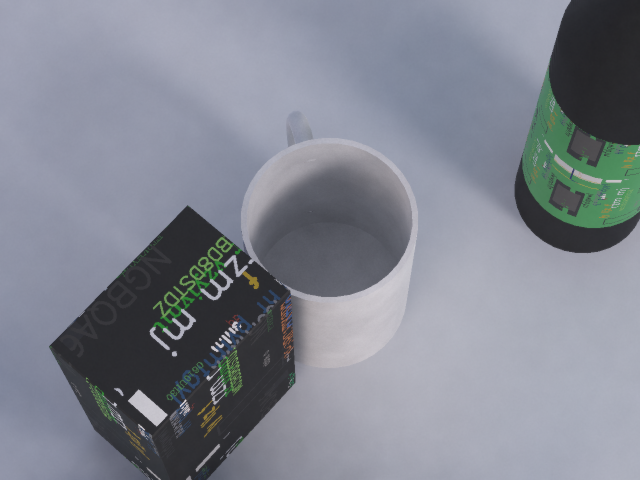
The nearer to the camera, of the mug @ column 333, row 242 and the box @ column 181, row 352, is the box.
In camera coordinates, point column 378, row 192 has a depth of 83.9 cm.
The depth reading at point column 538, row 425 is 86.6 cm.
